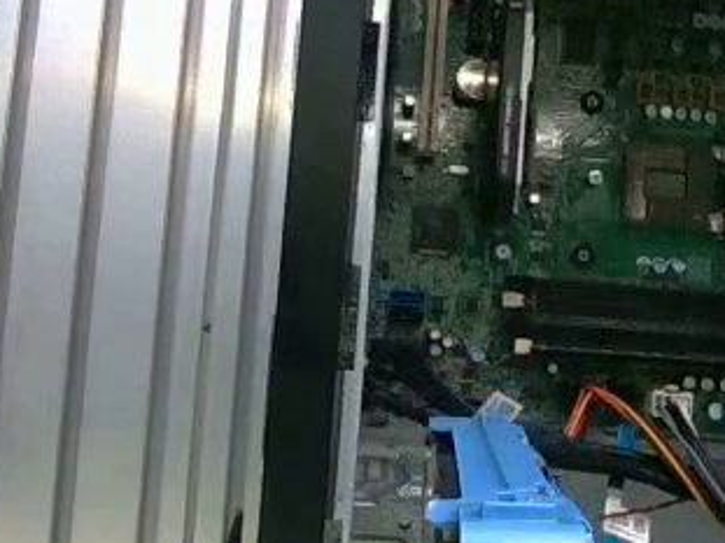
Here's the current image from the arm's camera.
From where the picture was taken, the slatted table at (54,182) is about 459 millimeters away.
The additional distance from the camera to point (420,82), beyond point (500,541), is 313 millimeters.
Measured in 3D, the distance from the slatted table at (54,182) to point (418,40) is 187 millimeters.
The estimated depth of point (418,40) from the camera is 440 millimeters.
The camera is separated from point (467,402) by 422 millimeters.
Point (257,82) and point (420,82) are 83 millimeters apart.
